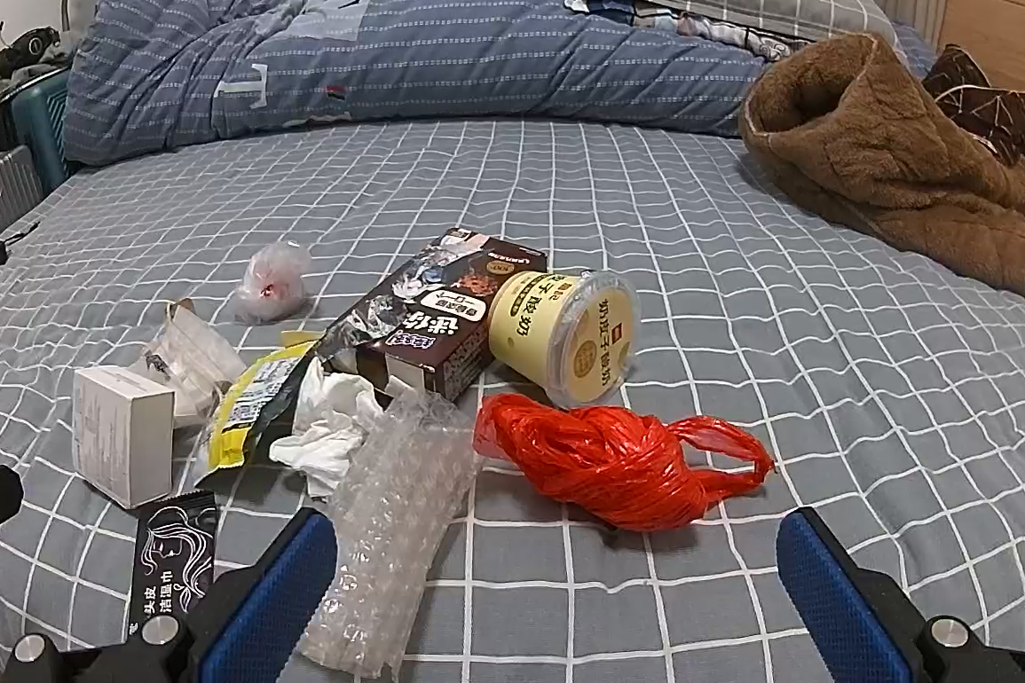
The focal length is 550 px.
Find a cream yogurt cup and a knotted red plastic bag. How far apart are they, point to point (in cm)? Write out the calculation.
Cream yogurt cup: pixel (562, 338), depth ~ 30.4 cm
Knotted red plastic bag: pixel (619, 467), depth ~ 25.2 cm
Offset across the image ~ 6.8 cm
Depth offset = 30.4 - 25.2 = 5.2 cm
Total distance = sqrt(offset across the image**2 + depth offset**2) = sqrt(6.8**2 + 5.2**2) = 8.6 cm
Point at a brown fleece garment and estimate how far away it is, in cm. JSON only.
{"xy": [894, 178], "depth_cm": 54.5}
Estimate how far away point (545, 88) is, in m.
0.842
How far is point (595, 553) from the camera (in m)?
0.264
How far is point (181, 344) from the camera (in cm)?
33.3
